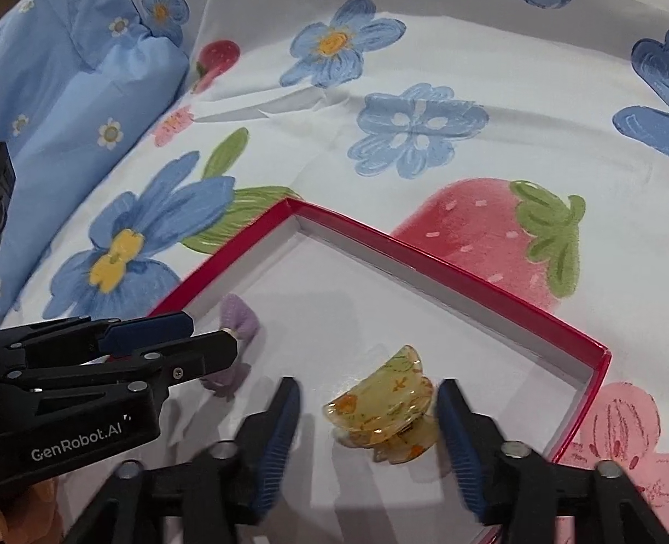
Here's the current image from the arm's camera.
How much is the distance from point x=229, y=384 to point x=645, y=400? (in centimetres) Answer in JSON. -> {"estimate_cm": 20.1}
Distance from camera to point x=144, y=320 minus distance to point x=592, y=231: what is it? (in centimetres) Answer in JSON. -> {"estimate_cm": 2.9}
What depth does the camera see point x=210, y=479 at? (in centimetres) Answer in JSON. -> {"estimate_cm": 6.4}
